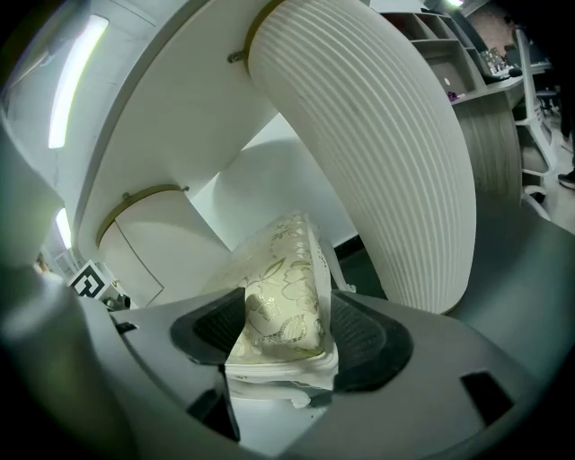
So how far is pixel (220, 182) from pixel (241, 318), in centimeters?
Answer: Around 51.7 cm, point to point.
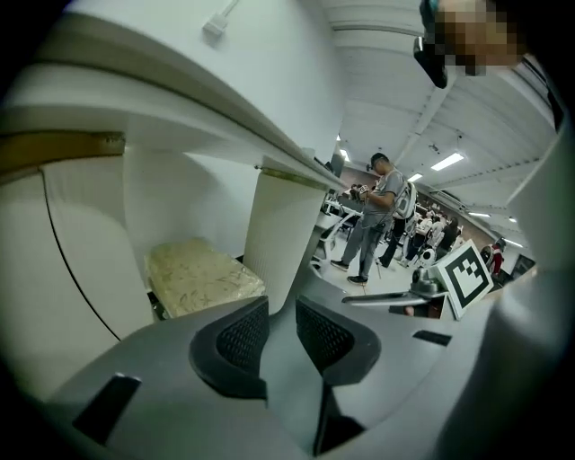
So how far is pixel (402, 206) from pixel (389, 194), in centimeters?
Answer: Around 29.4 cm, point to point.
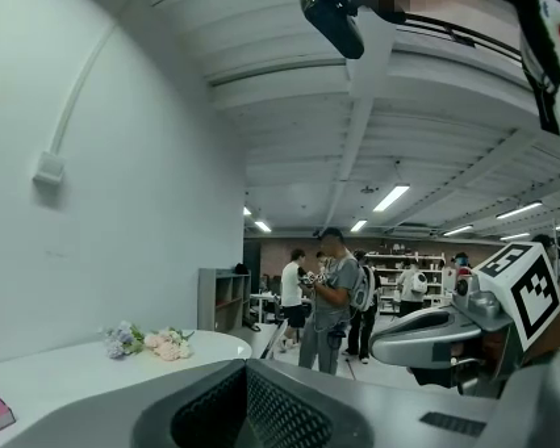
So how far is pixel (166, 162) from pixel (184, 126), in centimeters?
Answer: Around 34.4 cm, point to point.
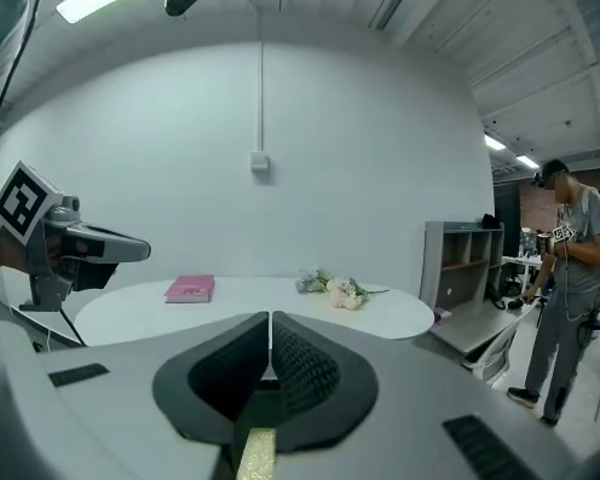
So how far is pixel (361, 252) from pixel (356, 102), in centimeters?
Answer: Around 87.3 cm, point to point.
